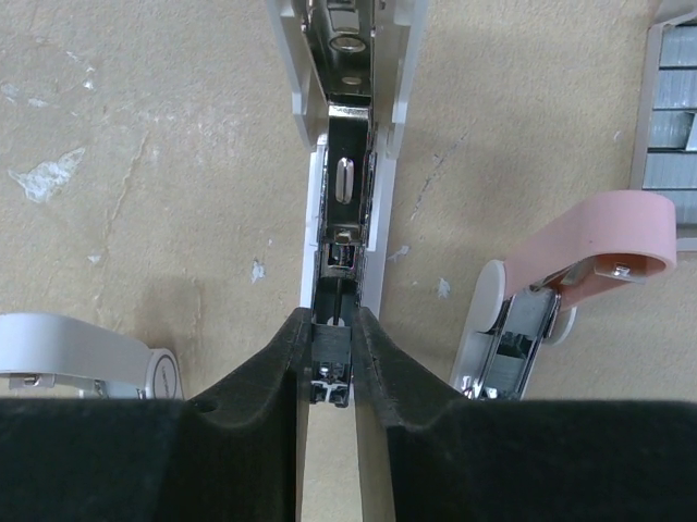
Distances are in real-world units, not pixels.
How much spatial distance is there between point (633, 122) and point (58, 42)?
20.6 cm

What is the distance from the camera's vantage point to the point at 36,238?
0.180 meters

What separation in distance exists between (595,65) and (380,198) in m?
0.087

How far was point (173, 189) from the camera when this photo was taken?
175mm

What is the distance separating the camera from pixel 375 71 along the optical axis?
11.8 centimetres

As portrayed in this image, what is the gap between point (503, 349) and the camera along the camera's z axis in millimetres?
167

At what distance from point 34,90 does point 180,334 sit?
0.105 meters

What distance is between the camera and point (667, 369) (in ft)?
0.612

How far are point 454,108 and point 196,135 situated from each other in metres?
0.093

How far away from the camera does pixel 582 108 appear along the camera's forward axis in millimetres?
168

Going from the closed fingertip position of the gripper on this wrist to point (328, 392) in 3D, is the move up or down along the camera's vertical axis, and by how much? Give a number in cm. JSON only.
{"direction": "down", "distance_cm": 2.7}

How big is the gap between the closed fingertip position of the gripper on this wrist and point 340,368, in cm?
2.1

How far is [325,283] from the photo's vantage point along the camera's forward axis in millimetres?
150

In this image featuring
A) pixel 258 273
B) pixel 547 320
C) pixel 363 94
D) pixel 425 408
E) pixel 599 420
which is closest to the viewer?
pixel 599 420

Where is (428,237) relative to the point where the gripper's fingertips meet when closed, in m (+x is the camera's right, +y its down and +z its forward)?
(0.035, -0.026, 0.028)

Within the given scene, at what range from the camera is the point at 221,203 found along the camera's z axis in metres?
0.176

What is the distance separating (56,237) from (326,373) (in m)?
0.118

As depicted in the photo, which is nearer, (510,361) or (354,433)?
(510,361)

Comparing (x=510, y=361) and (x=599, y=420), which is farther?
(x=510, y=361)

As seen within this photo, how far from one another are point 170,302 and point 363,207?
9.1 centimetres

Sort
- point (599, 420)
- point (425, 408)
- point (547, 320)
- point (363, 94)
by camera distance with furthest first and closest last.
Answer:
point (547, 320) > point (363, 94) > point (425, 408) > point (599, 420)

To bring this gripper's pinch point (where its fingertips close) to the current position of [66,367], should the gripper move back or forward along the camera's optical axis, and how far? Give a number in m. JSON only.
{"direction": "back", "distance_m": 0.027}

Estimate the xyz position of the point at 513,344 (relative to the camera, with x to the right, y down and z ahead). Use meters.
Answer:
(0.058, 0.029, 0.166)

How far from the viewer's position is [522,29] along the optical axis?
0.163 m

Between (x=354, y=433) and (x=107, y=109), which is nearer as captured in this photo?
(x=107, y=109)

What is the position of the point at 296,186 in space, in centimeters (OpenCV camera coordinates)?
(-1.9, -2.7, 17.4)

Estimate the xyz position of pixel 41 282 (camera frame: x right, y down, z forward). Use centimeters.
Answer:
(-12.2, 0.8, 18.3)
